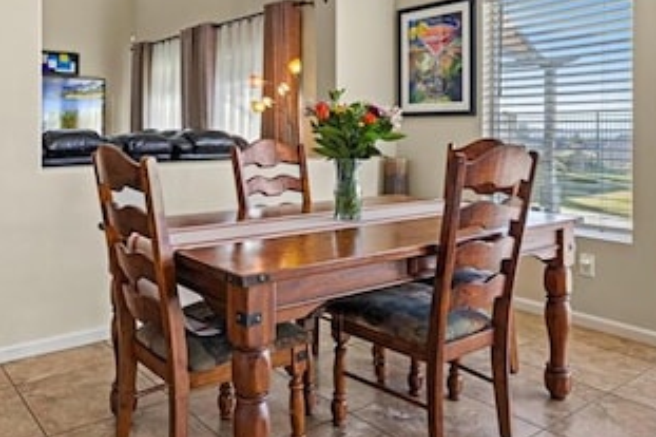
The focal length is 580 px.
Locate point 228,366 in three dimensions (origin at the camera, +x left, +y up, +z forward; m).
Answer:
(0.31, -0.44, 1.83)

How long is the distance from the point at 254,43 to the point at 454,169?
434cm

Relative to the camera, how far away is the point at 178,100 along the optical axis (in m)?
7.10

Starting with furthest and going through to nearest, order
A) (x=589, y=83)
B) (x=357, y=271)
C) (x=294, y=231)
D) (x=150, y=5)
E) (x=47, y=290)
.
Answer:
1. (x=150, y=5)
2. (x=589, y=83)
3. (x=47, y=290)
4. (x=294, y=231)
5. (x=357, y=271)

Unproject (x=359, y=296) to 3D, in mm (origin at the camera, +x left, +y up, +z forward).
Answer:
(-106, -282, 2316)

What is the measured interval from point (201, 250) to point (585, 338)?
2393 millimetres

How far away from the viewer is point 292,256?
178 cm

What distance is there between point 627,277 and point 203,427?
2384 millimetres

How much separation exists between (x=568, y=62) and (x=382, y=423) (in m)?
2.40

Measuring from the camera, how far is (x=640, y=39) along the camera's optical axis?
3.17 meters

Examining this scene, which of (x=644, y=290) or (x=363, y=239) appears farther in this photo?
(x=644, y=290)

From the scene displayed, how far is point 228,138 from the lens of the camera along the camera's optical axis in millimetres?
3670

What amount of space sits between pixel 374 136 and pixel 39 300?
1856 mm

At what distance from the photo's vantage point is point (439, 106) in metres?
4.14

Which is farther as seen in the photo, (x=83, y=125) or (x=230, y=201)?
(x=83, y=125)

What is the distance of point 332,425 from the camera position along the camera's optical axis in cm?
232

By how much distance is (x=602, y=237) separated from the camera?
349 cm

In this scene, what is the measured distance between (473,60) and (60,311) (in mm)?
2954

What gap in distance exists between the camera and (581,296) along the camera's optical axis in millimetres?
3609

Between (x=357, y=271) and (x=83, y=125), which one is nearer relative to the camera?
(x=357, y=271)

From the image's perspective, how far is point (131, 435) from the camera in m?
2.18

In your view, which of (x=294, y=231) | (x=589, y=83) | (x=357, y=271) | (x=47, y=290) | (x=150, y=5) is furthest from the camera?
(x=150, y=5)

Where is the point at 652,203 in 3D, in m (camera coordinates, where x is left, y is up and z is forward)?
(-1.66, 0.10, 3.25)
